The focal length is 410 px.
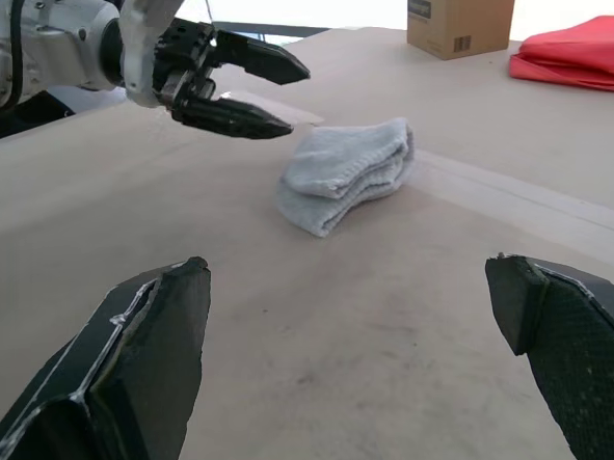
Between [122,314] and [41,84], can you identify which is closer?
[122,314]

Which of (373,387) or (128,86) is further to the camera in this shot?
(128,86)

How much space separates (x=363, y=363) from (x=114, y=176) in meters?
0.33

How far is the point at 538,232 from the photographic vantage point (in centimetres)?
24.8

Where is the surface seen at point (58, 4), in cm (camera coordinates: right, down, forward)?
(-17.2, -15.7, 27.8)

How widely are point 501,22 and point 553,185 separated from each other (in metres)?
0.40

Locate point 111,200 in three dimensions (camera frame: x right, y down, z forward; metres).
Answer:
(-0.177, -0.026, 0.367)

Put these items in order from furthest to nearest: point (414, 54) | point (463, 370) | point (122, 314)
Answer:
point (414, 54) > point (463, 370) > point (122, 314)

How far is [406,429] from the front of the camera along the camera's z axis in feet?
0.54

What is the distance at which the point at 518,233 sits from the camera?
0.25m

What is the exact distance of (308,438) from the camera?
0.17 metres

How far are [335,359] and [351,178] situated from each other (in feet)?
0.44

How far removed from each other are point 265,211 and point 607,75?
0.41 meters

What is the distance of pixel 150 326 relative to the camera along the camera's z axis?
67 mm

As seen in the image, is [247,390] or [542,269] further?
[247,390]

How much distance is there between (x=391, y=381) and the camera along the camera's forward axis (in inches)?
7.23

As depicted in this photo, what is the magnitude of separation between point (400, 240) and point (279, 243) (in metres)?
0.08

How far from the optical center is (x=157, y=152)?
44.7 cm

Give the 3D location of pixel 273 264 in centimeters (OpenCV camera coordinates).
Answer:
(-2.1, 2.2, 26.3)

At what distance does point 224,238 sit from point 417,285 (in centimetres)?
14.0

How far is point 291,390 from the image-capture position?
18.8 cm

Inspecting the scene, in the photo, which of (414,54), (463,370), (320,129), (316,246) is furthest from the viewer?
(414,54)

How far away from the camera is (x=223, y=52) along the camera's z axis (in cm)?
33.3
